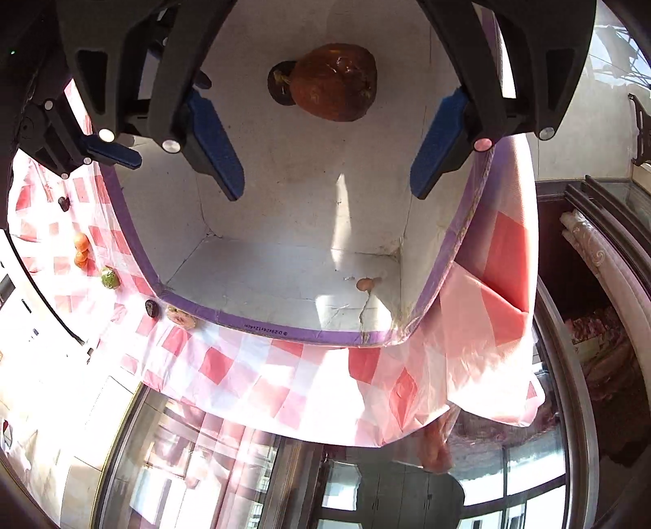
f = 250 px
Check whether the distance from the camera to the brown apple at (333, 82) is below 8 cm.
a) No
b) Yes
a) No
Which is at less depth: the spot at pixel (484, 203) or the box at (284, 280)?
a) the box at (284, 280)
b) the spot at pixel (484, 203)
b) the spot at pixel (484, 203)
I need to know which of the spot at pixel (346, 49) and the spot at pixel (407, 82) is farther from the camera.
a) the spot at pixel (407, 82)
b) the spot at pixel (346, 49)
a) the spot at pixel (407, 82)
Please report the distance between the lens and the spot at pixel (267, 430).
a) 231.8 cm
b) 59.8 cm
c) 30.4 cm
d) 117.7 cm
c) 30.4 cm
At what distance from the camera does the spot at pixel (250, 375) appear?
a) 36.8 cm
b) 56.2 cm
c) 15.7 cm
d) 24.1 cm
a) 36.8 cm
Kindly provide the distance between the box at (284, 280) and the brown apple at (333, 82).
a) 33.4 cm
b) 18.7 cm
b) 18.7 cm
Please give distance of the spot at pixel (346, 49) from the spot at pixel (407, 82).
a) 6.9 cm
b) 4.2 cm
a) 6.9 cm
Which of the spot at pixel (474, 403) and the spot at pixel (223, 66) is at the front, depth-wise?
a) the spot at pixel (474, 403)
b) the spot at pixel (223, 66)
a) the spot at pixel (474, 403)
